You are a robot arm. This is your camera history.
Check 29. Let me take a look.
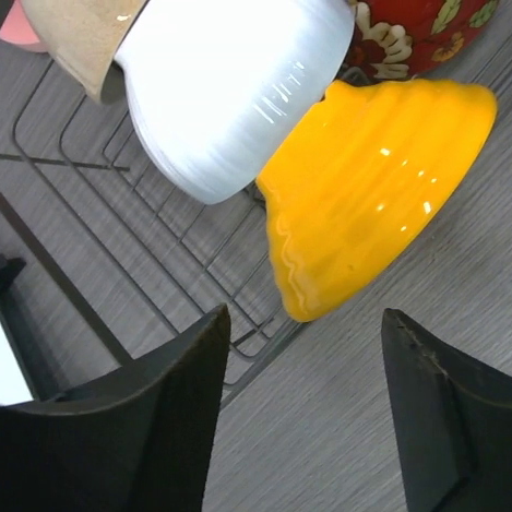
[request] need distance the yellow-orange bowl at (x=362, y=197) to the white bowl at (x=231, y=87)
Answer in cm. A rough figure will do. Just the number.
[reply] 6
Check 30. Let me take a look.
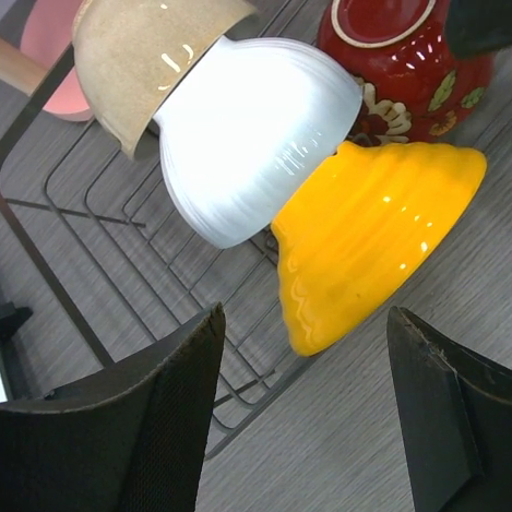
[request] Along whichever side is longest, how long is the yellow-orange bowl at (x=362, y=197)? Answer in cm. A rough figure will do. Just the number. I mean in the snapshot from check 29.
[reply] 10
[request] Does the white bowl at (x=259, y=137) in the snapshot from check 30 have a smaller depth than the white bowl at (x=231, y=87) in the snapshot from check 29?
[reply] No.
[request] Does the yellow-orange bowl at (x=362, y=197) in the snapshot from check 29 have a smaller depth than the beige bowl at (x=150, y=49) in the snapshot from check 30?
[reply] Yes.
